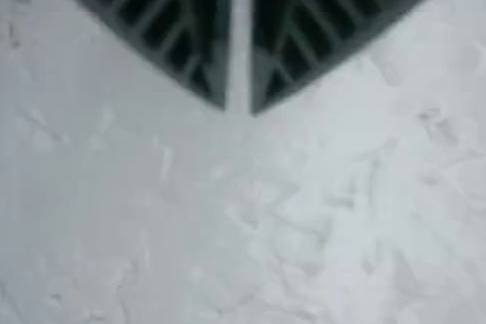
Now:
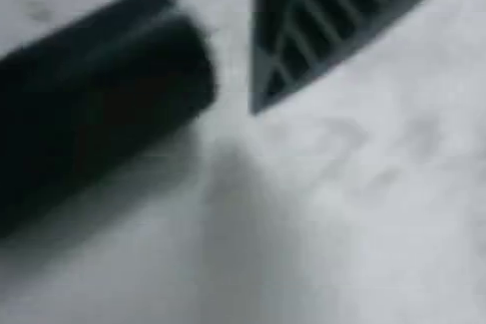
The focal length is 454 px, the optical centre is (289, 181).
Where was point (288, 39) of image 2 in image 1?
on the gripper
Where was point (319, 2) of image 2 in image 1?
on the gripper
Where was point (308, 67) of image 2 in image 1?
on the gripper
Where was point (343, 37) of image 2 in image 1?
on the gripper
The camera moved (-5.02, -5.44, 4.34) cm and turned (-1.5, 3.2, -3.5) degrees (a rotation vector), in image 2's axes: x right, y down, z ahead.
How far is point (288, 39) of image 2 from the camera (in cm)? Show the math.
In image 1: it moves with the camera, so can't triangulate
Depth by eye ≈ 8.2 cm
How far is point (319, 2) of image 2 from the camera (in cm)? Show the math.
In image 1: it moves with the camera, so can't triangulate
Depth by eye ≈ 7.4 cm
